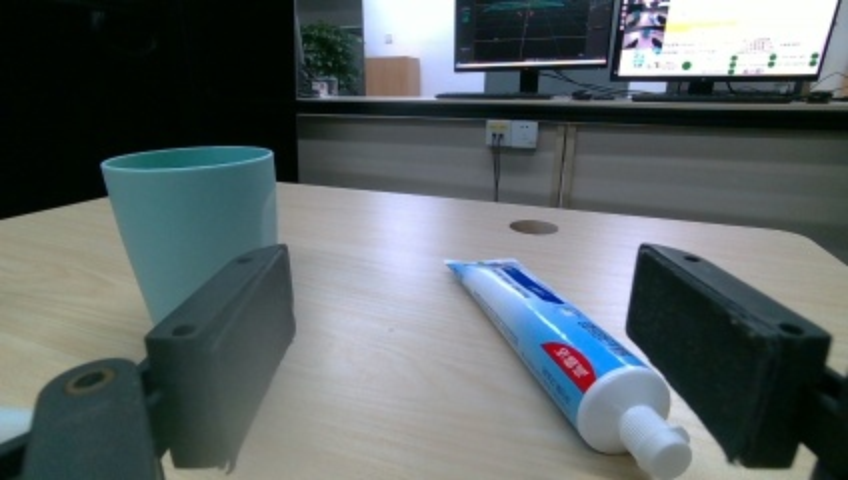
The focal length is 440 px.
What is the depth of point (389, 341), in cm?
24.5
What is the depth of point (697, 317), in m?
0.068
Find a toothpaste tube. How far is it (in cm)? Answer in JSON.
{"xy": [609, 391], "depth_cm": 15.7}
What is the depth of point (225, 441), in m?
0.066
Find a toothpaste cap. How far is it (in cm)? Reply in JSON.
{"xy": [655, 441], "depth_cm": 14.0}
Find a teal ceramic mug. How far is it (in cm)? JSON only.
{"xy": [193, 195], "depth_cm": 20.7}
